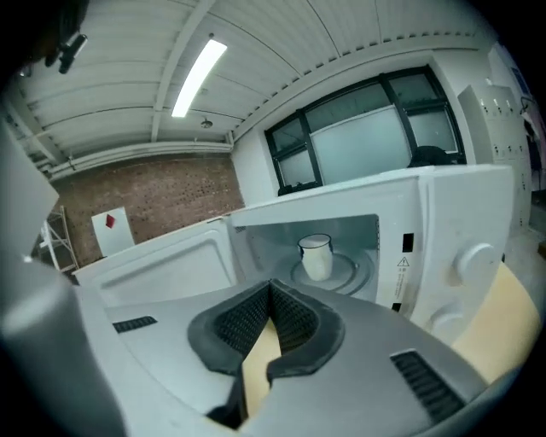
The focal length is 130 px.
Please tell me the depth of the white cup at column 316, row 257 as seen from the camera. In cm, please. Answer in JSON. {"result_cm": 27.0}
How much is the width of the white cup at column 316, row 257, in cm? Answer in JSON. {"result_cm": 7.2}
